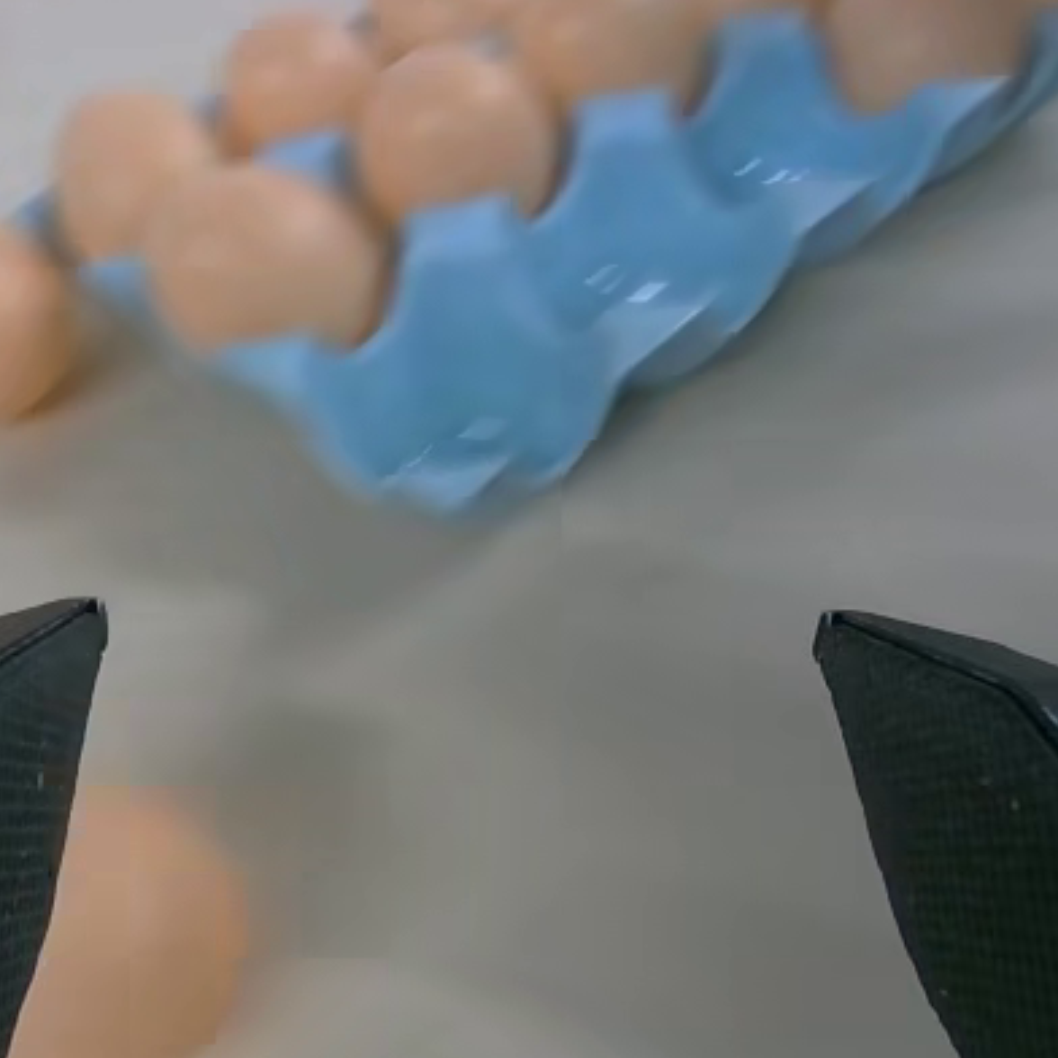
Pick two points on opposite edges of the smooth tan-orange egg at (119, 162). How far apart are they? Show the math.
Real span ≈ 3.3 cm
Edge pixels: (60, 229), (176, 101)
Span in pixels = sqrt((176 - 60)^2 + (229 - 101)^2) = 173 px
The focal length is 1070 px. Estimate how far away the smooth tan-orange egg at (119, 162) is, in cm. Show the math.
Depth = focal length * real span / span in pixels = 1070 * 3.3 / 173 = 20.4 cm
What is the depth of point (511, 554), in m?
0.176
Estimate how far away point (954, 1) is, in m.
0.198
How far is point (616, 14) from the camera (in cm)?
19.3
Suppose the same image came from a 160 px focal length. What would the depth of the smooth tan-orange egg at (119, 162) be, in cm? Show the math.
Depth = focal length * real span / span in pixels = 160 * 3.3 / 173 = 3.1 cm
